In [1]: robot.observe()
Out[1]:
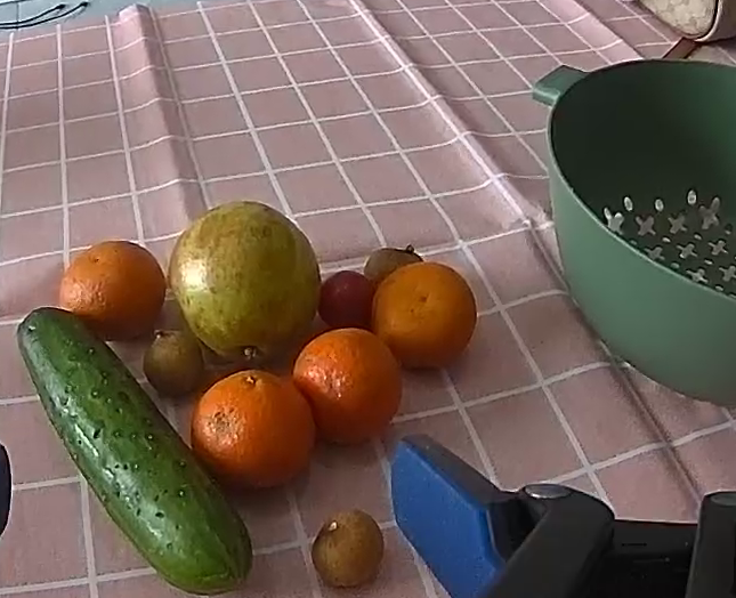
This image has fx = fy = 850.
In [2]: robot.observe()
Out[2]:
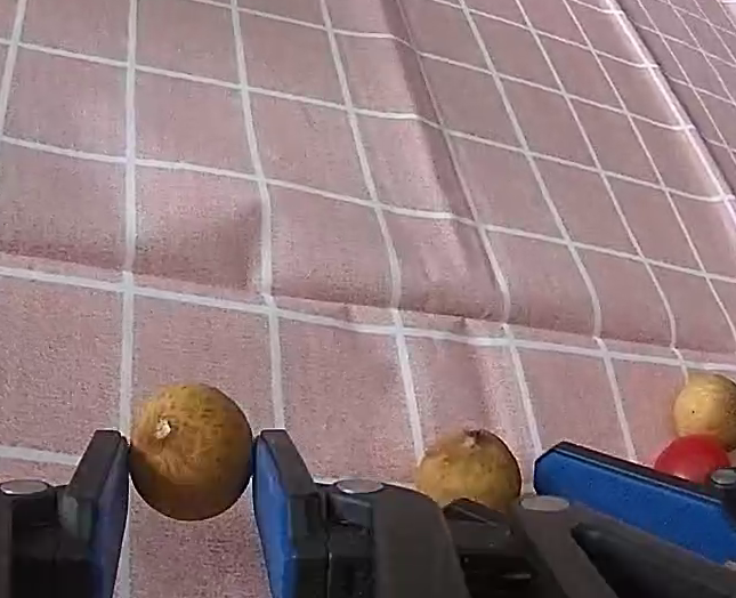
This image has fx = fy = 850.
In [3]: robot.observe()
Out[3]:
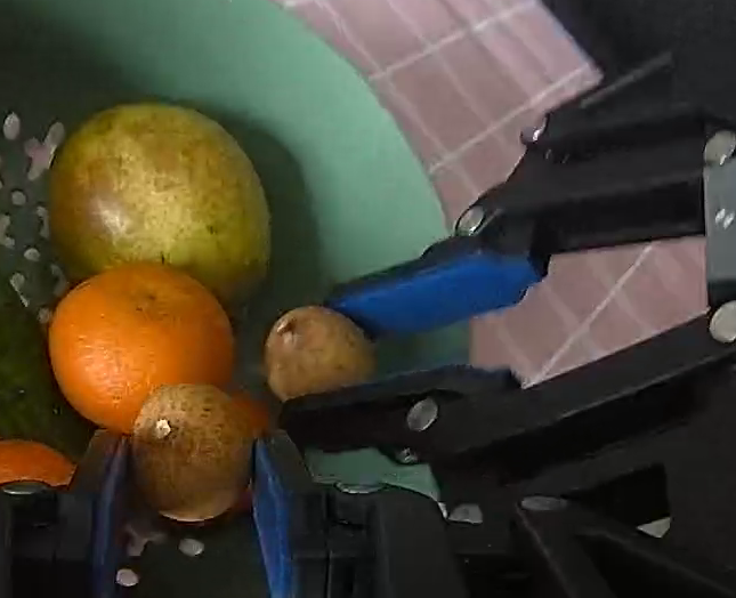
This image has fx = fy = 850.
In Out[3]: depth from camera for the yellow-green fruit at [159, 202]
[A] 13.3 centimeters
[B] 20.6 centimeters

B

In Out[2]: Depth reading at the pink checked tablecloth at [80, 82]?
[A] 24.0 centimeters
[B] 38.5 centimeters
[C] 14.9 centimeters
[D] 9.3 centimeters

A

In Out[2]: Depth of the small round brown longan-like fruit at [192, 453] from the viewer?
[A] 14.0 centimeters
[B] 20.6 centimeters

A

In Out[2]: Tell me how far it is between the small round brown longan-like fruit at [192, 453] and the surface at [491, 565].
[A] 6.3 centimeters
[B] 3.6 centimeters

A

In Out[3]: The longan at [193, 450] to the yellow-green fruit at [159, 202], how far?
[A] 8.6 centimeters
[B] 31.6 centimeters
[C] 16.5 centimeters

A

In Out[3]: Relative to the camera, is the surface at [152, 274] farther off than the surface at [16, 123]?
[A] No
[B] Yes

A

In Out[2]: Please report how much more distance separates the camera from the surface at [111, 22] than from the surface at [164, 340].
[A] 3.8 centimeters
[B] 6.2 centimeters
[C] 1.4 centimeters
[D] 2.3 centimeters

B

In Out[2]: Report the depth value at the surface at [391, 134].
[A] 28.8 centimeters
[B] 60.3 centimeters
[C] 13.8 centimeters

A

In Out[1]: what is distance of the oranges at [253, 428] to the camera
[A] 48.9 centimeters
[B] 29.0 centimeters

B

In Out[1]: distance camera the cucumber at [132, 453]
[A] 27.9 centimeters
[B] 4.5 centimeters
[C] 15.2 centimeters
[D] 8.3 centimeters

A

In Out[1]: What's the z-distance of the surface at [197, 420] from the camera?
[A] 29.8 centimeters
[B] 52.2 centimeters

A

